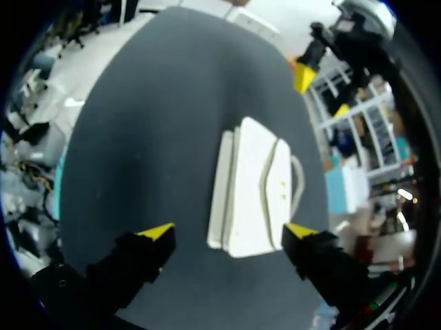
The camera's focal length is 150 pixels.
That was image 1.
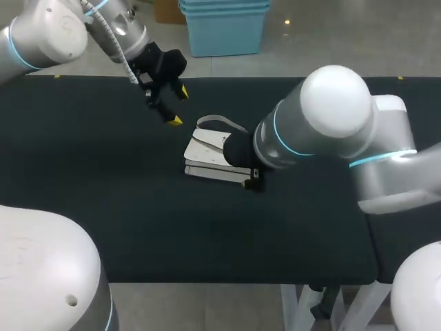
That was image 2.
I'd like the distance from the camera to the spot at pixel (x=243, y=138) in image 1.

~0.209 m

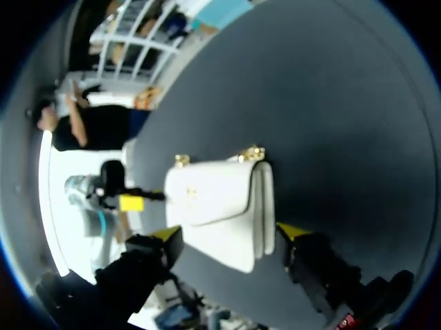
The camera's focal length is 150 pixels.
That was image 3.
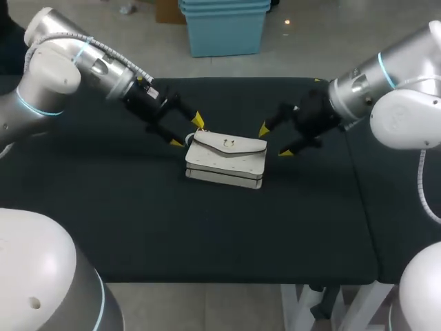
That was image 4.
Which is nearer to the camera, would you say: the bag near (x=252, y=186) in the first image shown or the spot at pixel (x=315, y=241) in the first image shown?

the spot at pixel (x=315, y=241) in the first image shown

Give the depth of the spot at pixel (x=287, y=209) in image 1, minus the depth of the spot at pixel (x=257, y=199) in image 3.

0.075 m

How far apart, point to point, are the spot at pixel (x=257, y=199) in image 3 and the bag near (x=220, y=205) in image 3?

~0.042 m

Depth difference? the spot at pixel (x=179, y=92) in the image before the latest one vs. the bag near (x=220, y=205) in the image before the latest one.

~0.204 m

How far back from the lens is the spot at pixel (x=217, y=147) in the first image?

~0.256 m

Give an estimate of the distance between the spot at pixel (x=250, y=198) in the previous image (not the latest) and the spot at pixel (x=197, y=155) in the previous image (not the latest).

~0.178 m

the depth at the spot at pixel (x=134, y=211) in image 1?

~0.167 m

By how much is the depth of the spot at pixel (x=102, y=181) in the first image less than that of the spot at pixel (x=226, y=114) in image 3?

0.082 m

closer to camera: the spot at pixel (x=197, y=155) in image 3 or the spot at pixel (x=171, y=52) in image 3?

the spot at pixel (x=197, y=155) in image 3

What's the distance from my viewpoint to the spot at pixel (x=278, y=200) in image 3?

~0.171 m

